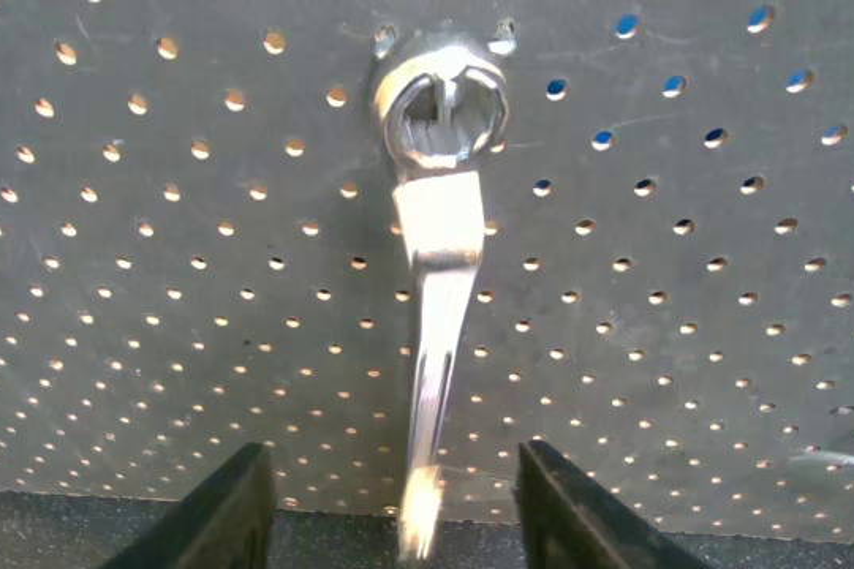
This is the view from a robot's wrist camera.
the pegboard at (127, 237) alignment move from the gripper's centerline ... left by 0.08 metres; up by 0.02 metres
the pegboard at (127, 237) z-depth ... 0.16 metres
